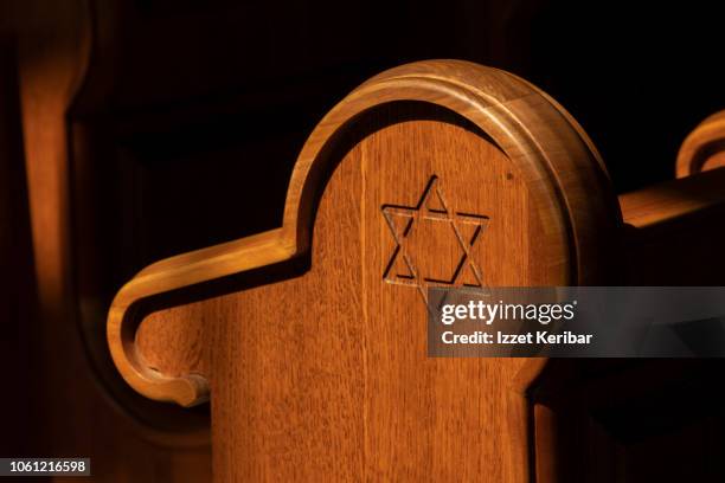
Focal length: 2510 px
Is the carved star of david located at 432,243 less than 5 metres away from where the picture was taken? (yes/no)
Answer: Yes
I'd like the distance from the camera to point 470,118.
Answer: 186.4 centimetres
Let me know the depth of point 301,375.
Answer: 202.6 centimetres
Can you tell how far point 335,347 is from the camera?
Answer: 199.5 centimetres
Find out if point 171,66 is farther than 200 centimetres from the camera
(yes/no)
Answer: Yes
